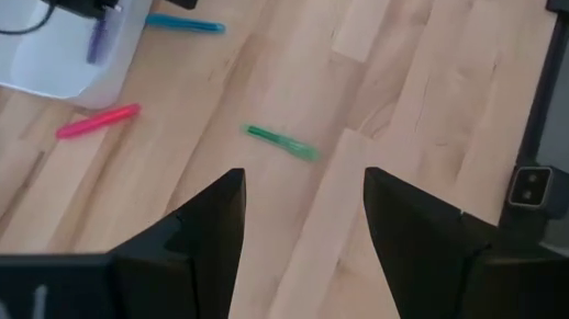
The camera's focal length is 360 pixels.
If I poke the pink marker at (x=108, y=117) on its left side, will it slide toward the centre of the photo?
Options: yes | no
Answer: yes
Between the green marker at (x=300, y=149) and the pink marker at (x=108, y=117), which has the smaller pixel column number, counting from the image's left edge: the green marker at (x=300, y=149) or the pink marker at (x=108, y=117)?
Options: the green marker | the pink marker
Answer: the pink marker
